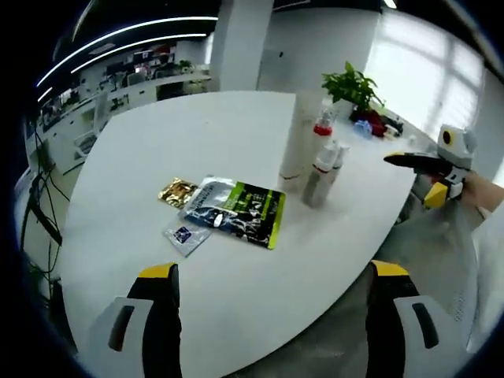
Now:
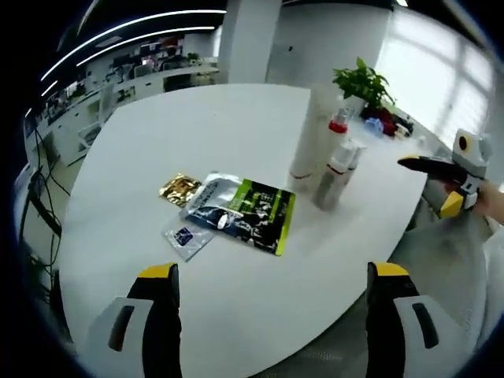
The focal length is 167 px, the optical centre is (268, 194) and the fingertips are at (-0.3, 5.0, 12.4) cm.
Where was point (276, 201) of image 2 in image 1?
[267, 200]
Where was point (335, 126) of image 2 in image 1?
[319, 129]
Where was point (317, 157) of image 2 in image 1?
[304, 158]
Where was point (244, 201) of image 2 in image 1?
[238, 201]
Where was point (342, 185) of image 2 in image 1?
[329, 184]
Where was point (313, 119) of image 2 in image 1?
[298, 123]
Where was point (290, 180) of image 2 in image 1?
[280, 181]
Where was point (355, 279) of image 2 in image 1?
[345, 271]
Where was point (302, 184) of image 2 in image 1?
[291, 184]
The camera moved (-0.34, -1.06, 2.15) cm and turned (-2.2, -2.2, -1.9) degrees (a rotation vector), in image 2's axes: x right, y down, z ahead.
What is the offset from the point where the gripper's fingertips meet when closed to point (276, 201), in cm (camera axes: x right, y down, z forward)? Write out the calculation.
Match in image 1: (267, 200)
Lens distortion: small
Without the rotation = (267, 200) rotated by (2.2, 2.2, 1.9) degrees = (273, 194)
Parallax in y = 194 - 201 = -7 px, too small to triangulate
Depth: about 27.2 cm
Right of the camera = (x - centre x) * depth / focal length = (276 - 268) * 27.2 / 167 = 1.3 cm
Down from the camera = (y - centre y) * depth / focal length = (201 - 194) * 27.2 / 167 = 1.1 cm
From the fingertips = (right, down, depth) - fingertips = (1.3, 1.1, 27.2) - (-0.3, 5.0, 12.4) = (1.6, -3.9, 14.8) cm
Is that point where the fingertips would close? no
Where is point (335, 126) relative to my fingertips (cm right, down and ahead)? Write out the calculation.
Match in image 1: (319, 129)
Lens distortion: too large to triangulate
Depth: about 23.2 cm
Right of the camera: about 10.5 cm
Down from the camera: about -10.6 cm
From the fingertips = (right, down, depth) - fingertips = (10.5, -10.6, 23.2) - (-0.3, 5.0, 12.4) = (10.8, -15.6, 10.8) cm
Is that point where the fingertips would close? no
